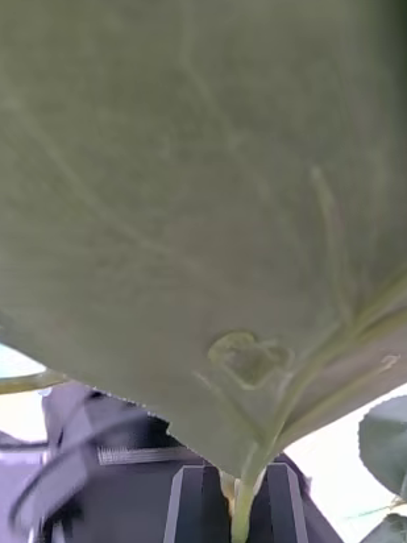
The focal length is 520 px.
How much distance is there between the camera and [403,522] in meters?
0.431

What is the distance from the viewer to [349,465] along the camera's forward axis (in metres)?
0.498

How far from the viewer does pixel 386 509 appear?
17.58 inches

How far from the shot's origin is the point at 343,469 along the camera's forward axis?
0.497m

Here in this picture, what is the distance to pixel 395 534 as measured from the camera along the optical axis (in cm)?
42.6
